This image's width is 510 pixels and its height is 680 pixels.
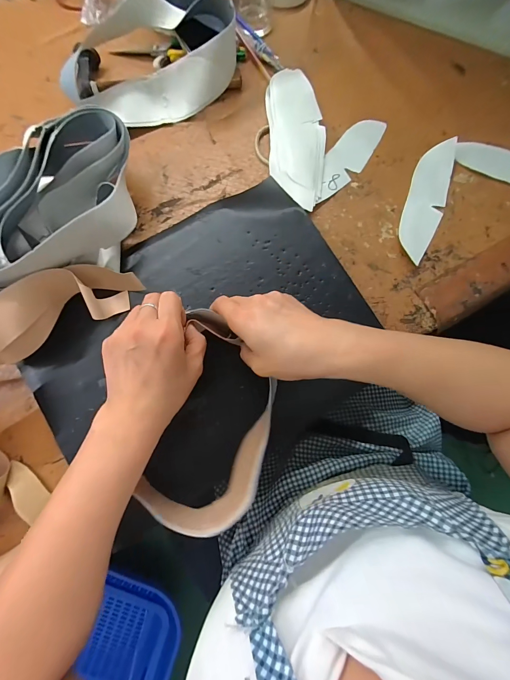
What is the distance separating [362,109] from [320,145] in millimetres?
105

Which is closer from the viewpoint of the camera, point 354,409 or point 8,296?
point 8,296

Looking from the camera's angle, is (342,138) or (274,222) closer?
(274,222)

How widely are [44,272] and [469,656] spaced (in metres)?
0.449

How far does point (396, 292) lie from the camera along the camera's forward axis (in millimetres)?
415

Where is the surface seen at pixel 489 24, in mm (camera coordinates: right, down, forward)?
(384, -516, 488)

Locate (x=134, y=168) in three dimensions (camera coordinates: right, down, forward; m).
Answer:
(-0.174, -0.248, 0.431)

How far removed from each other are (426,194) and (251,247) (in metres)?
0.271

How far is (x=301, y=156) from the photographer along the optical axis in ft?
1.416

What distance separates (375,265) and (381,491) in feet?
0.980

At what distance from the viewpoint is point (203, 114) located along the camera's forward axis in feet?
1.493

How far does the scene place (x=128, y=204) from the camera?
37.6cm

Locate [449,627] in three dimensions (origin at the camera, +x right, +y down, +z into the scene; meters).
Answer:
(0.106, 0.157, 0.163)

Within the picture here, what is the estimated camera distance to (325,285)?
0.395 m

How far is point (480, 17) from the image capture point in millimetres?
483

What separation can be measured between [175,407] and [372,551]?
187 millimetres

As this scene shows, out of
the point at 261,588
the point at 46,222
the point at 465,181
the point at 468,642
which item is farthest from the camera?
the point at 465,181

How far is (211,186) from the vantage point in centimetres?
43.5

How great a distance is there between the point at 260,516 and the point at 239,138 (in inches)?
21.36

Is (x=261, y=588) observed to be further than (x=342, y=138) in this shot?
No

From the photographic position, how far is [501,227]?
43.2 centimetres

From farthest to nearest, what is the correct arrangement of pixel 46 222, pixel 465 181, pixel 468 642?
pixel 465 181, pixel 46 222, pixel 468 642

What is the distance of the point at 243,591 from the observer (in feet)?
0.744
